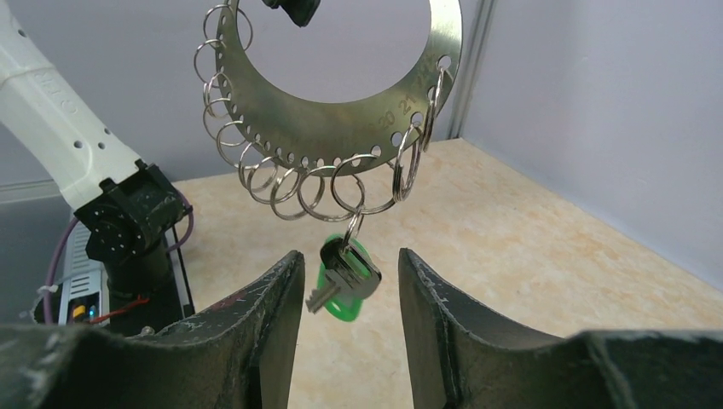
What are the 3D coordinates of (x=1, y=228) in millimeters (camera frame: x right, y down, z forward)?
(-498, 30, 504)

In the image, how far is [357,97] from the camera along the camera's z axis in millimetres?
803

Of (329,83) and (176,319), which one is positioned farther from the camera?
(329,83)

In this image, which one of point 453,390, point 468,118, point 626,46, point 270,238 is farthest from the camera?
point 468,118

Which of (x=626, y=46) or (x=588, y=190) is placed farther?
(x=588, y=190)

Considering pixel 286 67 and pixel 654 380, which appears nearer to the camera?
pixel 654 380

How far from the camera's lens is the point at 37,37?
50.5 cm

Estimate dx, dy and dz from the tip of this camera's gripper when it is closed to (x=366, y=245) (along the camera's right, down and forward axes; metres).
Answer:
(0.011, 0.039, 0.414)

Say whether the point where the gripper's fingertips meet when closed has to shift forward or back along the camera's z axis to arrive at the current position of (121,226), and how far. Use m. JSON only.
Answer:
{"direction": "forward", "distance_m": 0.204}

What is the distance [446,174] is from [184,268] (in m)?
0.537

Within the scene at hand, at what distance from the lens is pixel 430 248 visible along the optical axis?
1.881 feet

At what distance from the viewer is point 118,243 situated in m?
0.360

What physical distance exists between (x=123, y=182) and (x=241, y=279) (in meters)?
0.186

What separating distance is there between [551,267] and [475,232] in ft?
0.412

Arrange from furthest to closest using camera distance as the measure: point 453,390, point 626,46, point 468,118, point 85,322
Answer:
point 468,118
point 626,46
point 85,322
point 453,390

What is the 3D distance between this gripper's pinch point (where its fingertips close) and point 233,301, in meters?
0.063

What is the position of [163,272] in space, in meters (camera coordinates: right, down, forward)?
(-0.235, 0.077, 0.434)

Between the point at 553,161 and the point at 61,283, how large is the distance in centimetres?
86.7

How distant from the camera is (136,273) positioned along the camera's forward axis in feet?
1.326

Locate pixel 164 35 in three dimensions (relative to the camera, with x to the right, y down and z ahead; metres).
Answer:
(-0.311, -0.270, 0.573)

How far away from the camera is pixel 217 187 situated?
65.5 cm

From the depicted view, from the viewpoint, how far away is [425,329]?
3.77 inches

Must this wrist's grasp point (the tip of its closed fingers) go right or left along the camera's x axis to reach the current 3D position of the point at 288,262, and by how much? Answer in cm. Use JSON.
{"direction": "left", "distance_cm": 2.1}

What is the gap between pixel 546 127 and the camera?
2.563ft

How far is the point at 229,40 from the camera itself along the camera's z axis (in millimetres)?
165

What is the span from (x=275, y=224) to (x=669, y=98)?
0.663 m

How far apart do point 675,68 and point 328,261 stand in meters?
0.709
